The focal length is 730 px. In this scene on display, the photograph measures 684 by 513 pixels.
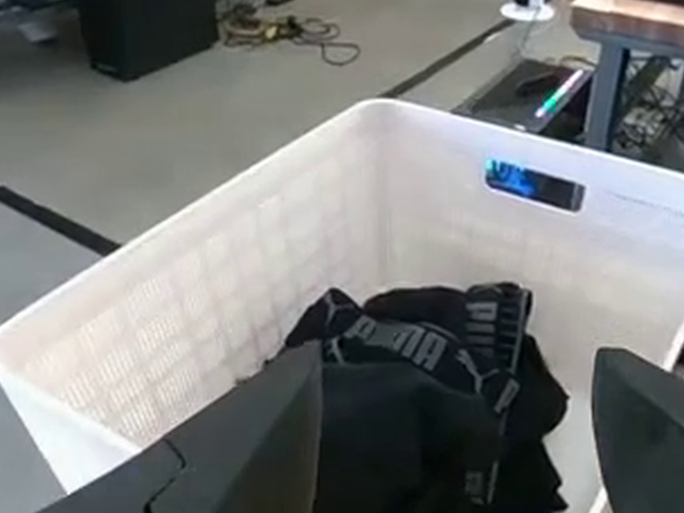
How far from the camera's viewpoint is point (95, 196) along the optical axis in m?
2.562

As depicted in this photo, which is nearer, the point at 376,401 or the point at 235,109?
the point at 376,401

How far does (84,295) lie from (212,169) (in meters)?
2.324

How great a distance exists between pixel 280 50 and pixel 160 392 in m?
3.328

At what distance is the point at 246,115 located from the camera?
3.045 m

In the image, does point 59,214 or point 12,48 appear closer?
point 59,214

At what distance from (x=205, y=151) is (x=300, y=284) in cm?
231.7

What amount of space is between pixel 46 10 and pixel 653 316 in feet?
11.188

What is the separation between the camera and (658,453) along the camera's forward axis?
3.20 inches

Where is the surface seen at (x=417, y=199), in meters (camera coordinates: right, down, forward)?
(0.065, -0.048, 0.614)

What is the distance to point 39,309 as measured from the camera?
1.275 ft

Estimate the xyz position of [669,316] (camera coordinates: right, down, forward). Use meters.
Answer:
(0.243, 0.044, 0.523)

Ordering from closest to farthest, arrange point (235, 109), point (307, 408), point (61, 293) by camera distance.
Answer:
point (307, 408) < point (61, 293) < point (235, 109)

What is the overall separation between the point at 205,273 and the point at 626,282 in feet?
1.003

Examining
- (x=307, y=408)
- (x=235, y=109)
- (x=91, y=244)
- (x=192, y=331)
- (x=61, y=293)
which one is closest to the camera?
(x=307, y=408)

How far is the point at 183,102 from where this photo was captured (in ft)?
10.364

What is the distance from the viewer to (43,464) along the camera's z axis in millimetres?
1633

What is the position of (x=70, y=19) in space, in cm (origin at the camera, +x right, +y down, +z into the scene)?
(-135.9, -119.8, 378.2)

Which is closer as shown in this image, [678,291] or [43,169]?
[678,291]

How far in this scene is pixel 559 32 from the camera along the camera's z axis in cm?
362.9

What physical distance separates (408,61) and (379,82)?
0.277 metres

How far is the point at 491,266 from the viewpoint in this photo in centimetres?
60.1

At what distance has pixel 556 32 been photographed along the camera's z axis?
3.630 meters
